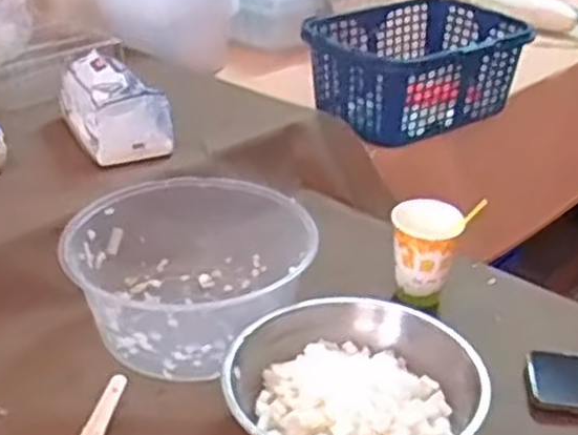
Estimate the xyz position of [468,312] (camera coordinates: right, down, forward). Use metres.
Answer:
(0.192, 0.102, 0.861)

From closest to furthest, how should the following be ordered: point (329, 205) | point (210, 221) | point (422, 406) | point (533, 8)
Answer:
point (422, 406) → point (210, 221) → point (329, 205) → point (533, 8)

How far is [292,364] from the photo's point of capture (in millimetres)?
694

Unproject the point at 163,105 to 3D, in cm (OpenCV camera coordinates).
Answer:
(-14.3, -12.7, 94.1)

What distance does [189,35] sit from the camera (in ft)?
4.588

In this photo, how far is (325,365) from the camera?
2.247ft

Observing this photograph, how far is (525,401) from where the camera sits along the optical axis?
0.730 metres

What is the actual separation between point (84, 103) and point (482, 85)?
0.636 m

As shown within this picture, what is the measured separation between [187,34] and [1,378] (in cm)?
83.5

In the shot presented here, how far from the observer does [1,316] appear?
0.731 meters

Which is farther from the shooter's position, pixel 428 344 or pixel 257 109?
pixel 257 109

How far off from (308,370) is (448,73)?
595mm

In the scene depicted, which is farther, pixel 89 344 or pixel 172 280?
pixel 172 280

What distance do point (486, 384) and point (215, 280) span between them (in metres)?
0.326

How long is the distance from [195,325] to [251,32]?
821mm

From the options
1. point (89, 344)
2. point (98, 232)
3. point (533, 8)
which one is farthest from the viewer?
point (533, 8)

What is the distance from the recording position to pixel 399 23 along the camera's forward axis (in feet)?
4.468

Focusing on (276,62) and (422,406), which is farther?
(276,62)

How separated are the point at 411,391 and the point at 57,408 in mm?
300

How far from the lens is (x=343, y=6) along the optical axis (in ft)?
5.407

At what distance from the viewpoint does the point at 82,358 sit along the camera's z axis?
0.721 metres

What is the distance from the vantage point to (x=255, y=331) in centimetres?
68.0

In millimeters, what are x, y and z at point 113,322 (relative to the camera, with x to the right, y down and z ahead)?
(-155, 92, 722)
